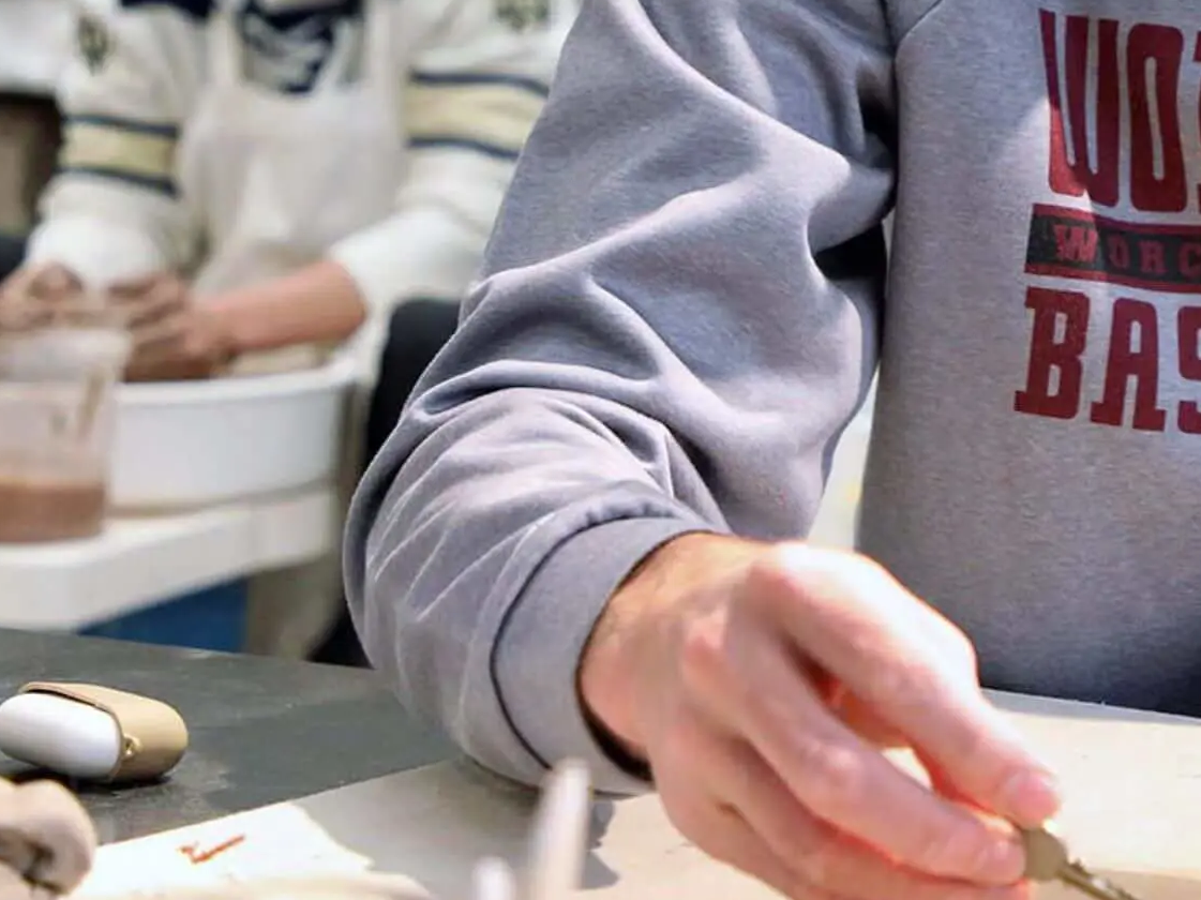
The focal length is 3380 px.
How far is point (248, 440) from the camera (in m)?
2.535
